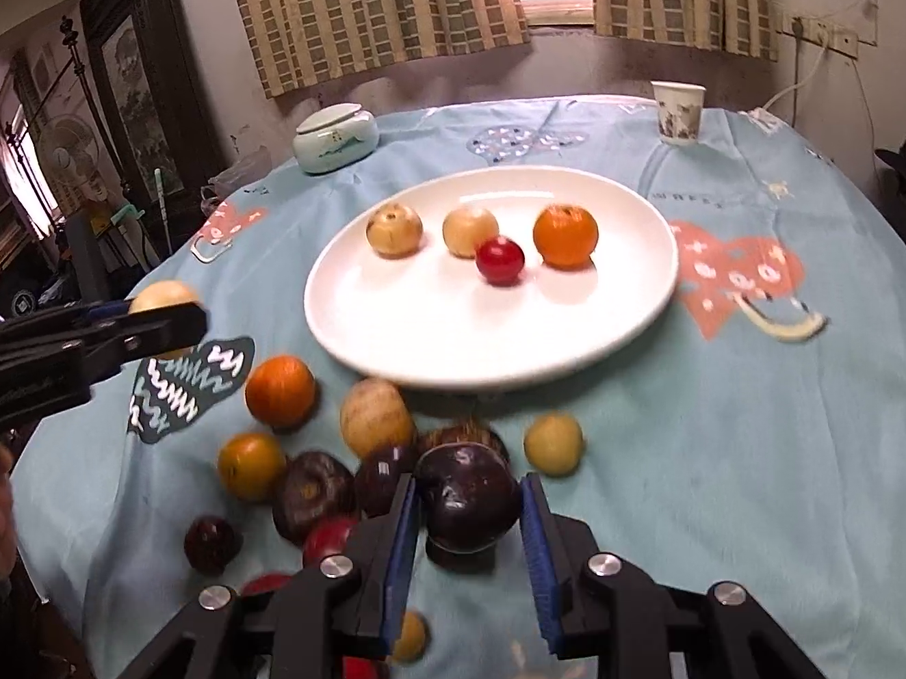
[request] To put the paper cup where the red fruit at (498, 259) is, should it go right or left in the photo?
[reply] Left.
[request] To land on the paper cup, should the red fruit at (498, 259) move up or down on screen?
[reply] Up.
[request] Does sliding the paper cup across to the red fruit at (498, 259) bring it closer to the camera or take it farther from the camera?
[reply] Closer.
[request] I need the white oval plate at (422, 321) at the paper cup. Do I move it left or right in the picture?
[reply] Right.
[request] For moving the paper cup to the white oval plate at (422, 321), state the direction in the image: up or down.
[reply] Down.
